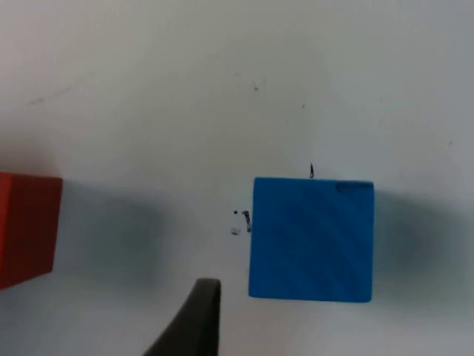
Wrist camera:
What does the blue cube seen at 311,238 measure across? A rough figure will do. 5 cm
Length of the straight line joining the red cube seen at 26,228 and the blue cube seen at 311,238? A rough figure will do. 13 cm
